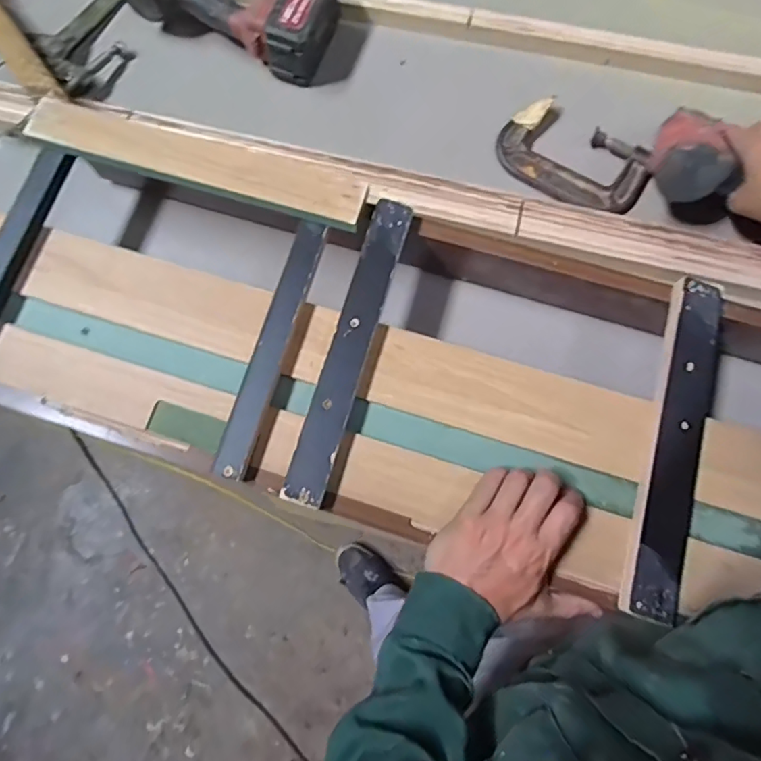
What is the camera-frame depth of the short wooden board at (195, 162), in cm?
51.9
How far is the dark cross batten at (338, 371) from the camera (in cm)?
49.2
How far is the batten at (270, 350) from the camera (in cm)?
49.6
